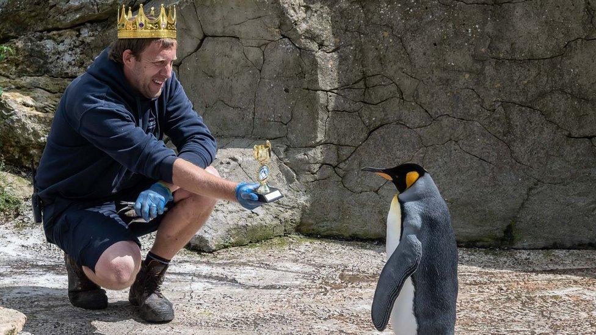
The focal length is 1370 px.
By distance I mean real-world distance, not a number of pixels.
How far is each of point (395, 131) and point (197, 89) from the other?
1.30 m

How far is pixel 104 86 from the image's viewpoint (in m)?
5.25

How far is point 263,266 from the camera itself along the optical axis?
7191mm

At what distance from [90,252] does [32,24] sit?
14.1 feet

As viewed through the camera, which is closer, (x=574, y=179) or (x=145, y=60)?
(x=145, y=60)

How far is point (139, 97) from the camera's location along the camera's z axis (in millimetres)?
5520

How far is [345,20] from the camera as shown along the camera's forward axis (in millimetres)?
8156

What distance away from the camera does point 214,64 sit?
8.45 m

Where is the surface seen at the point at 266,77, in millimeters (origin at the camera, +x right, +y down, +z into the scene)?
(-190, -541, 8281)

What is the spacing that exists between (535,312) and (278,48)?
2853 millimetres

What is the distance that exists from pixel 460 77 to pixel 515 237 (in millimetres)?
990

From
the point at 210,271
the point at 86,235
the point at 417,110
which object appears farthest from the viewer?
the point at 417,110

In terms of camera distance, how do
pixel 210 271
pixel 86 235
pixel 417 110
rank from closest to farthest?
pixel 86 235 → pixel 210 271 → pixel 417 110

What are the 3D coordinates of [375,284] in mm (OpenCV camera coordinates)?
(375, 569, 6664)

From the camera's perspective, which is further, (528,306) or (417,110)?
(417,110)

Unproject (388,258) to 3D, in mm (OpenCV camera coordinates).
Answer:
(335, 336, 5070)

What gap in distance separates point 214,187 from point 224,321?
77cm

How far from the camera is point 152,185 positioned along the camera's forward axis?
5.55m

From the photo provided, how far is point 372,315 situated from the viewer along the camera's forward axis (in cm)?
480

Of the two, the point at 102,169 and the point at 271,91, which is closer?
the point at 102,169

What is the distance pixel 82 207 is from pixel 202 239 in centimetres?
202

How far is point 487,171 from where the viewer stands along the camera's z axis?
806 cm

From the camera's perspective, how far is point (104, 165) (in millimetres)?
5504
